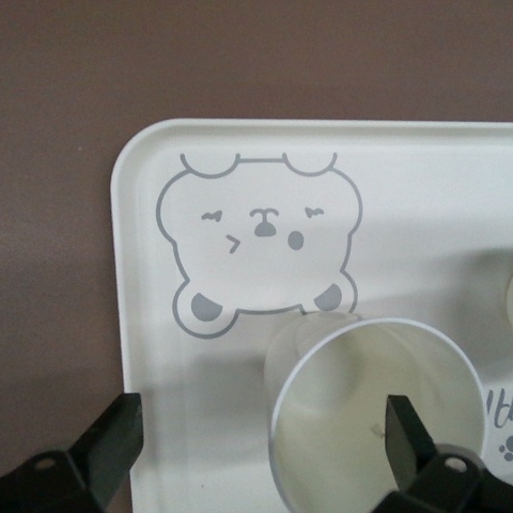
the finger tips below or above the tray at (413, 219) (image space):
Below.
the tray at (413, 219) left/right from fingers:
3.0 in to the right.
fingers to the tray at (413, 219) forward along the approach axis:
2.6 in.
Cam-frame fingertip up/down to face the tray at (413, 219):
Up.
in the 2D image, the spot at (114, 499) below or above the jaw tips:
Below.
